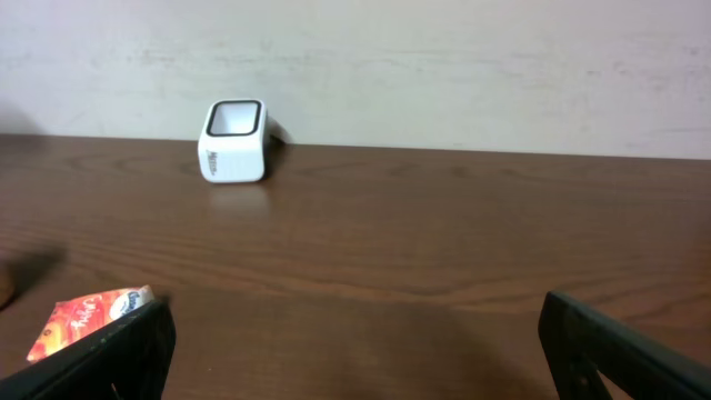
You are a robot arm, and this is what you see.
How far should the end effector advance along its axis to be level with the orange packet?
roughly 137 mm
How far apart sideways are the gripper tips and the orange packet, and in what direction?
left 206 mm
